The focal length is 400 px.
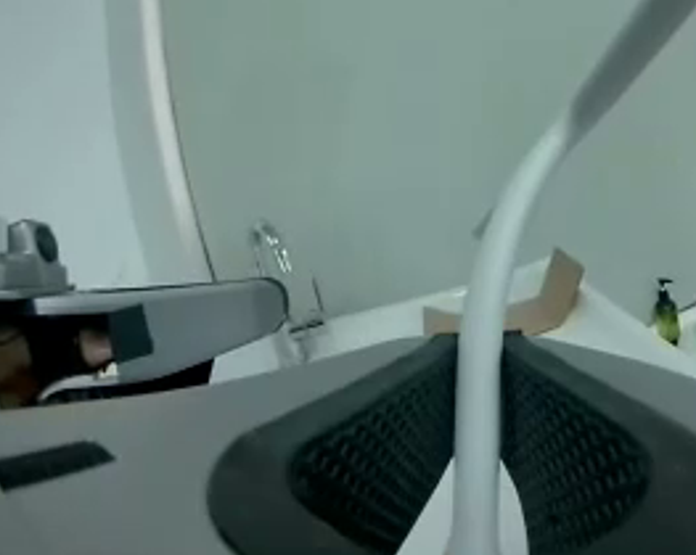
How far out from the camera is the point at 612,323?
496mm

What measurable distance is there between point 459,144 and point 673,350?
0.59 m

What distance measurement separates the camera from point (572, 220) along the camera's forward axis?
2.693 feet

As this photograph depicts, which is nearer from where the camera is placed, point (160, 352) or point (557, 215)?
point (160, 352)

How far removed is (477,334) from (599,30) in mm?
964

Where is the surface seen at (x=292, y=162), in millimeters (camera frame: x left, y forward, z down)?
(127, 869, -239)

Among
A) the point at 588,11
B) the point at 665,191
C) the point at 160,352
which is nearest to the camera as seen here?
the point at 160,352

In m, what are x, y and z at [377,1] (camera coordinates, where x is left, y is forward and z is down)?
(-0.030, 0.737, -0.587)

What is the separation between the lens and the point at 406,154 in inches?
32.63

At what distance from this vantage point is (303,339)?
0.70 m

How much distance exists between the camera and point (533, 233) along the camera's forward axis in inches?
33.17

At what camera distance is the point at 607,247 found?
0.83m

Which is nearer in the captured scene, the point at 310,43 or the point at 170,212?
the point at 310,43

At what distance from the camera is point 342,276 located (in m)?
0.93

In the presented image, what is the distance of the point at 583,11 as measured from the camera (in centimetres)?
66.2

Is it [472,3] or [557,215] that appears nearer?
[472,3]

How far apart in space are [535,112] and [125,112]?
871 millimetres

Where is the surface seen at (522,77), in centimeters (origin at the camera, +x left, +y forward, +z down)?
(-37.1, 73.8, -42.7)

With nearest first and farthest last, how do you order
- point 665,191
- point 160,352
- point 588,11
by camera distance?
point 160,352 < point 588,11 < point 665,191

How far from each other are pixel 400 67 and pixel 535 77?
312 millimetres

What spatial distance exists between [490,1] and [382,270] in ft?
2.18

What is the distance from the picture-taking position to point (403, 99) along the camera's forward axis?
31.24 inches

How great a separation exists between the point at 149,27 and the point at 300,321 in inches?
28.84
